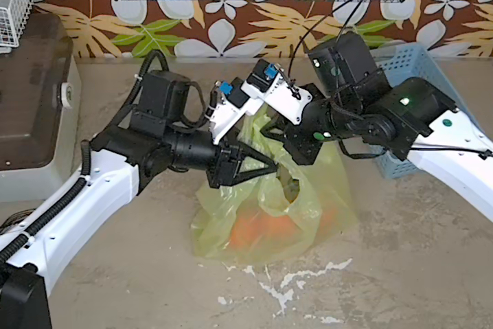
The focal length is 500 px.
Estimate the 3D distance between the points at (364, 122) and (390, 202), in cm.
48.9
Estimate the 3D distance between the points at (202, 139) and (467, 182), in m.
0.35
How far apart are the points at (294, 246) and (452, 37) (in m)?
0.71
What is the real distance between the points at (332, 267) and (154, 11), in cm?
67.5
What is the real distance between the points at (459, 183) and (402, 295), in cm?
44.0
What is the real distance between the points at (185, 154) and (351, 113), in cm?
23.5
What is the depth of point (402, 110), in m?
0.53
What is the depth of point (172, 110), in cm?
67.0
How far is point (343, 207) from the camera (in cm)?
85.2
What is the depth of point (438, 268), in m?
0.91
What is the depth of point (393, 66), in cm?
118.3
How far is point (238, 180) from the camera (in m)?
0.72
